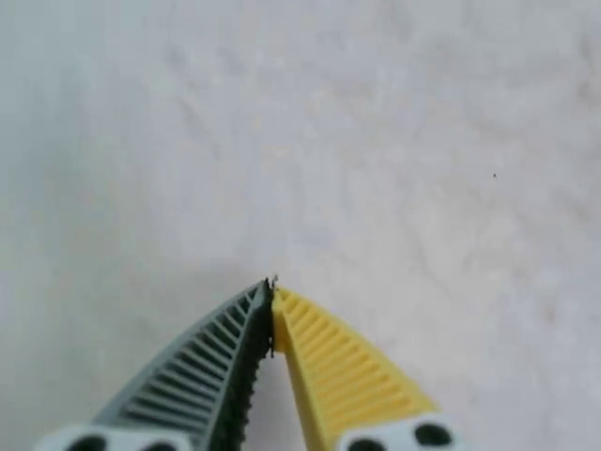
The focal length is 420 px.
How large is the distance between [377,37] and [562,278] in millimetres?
100

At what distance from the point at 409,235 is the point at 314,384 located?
0.065 metres

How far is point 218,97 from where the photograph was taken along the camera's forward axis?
0.160 metres

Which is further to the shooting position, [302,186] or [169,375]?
[302,186]

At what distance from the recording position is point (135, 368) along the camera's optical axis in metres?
0.150

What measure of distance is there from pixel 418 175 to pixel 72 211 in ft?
0.428

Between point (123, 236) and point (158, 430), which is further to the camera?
point (123, 236)

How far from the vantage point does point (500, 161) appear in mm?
137

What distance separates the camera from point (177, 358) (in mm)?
95

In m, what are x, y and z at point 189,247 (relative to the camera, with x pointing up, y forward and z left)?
(-0.007, 0.153, 0.041)

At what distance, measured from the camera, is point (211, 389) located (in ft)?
0.287

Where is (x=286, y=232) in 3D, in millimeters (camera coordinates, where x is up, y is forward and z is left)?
(-1, 147, 5)

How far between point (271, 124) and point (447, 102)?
0.200 ft

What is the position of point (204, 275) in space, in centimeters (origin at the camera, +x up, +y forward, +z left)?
(-1.7, 15.0, 3.5)

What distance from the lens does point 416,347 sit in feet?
0.436

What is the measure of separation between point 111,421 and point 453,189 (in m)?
0.114

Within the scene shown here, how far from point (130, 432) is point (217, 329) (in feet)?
0.112

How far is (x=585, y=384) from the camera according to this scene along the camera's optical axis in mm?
123

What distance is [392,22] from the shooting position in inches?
5.92

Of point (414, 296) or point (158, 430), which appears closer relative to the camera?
point (158, 430)

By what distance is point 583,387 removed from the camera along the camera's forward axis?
0.402 feet
